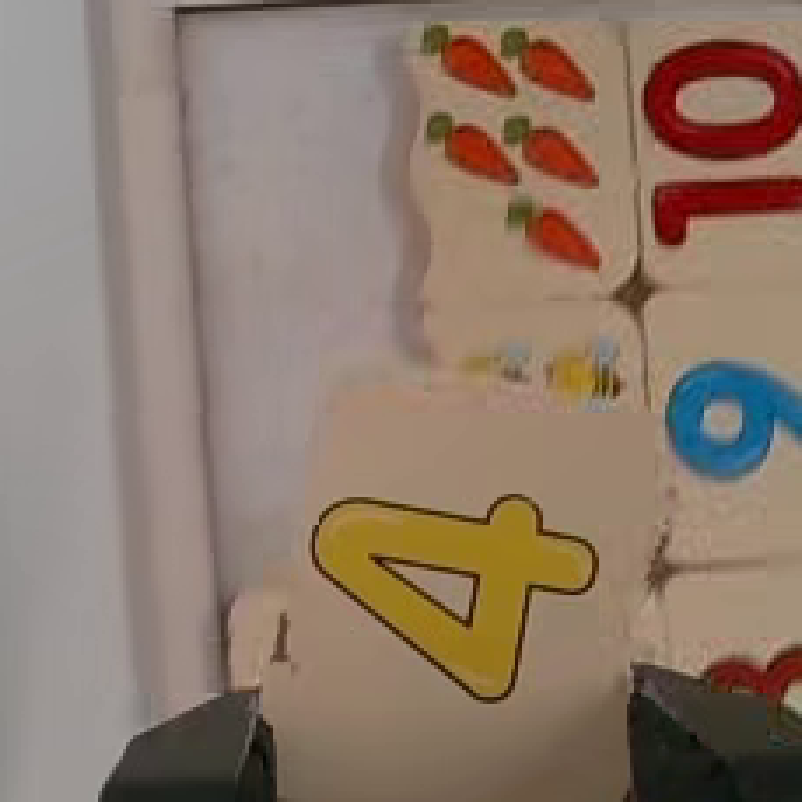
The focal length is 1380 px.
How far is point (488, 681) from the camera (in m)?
0.10
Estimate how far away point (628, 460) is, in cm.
10.3
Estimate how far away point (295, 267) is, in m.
0.17
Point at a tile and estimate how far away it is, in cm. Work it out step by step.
Position in the image: (751, 369)
Edges: (747, 293), (767, 558)
Apparent span = √((767 − 747)² + (558 − 293)²) = 266 px
Physical span ≈ 3.4 cm
Depth = focal length × physical span ÷ apparent span = 1380 × 3.4 ÷ 266 = 17.6 cm
